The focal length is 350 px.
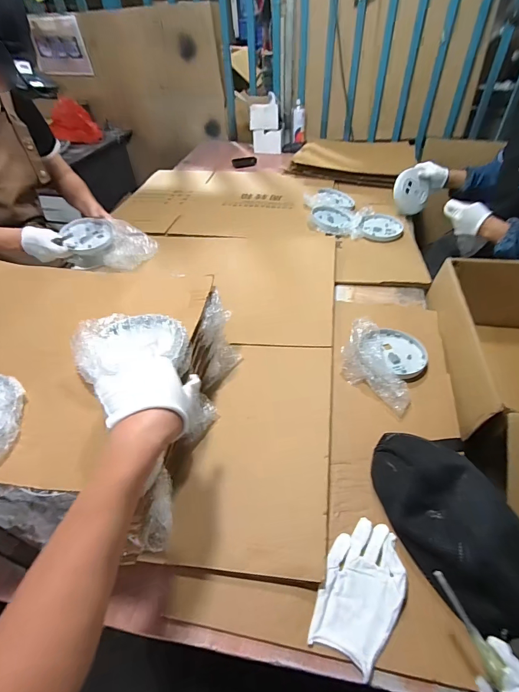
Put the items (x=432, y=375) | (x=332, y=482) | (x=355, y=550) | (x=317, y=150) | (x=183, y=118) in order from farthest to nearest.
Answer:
1. (x=183, y=118)
2. (x=317, y=150)
3. (x=432, y=375)
4. (x=332, y=482)
5. (x=355, y=550)

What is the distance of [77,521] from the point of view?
303mm

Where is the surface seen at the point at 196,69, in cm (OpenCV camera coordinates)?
(-27.0, -119.9, 162.5)

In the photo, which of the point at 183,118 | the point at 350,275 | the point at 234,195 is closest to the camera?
the point at 350,275

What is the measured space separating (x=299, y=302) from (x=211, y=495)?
19.32 inches

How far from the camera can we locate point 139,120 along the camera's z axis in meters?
1.81

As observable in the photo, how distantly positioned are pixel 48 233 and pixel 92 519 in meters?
0.85

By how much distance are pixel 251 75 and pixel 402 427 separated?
1686mm

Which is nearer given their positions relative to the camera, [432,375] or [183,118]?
[432,375]

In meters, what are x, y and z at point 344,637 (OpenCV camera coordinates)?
(0.100, 0.344, 0.392)

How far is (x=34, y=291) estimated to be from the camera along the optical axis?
0.65 m

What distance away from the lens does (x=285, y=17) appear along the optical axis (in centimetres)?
142.9

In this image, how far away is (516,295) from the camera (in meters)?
0.99

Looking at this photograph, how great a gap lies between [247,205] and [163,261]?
1.391ft

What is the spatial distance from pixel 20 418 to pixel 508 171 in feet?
4.03

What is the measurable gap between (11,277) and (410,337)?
77.7 centimetres

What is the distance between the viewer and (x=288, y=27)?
1.44m

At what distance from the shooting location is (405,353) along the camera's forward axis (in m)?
0.72

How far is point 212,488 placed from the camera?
0.53 meters

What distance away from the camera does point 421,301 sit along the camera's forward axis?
856 mm

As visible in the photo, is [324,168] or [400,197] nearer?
[400,197]

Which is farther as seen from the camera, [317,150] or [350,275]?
[317,150]

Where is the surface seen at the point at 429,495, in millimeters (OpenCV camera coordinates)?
(227, 200, 447)
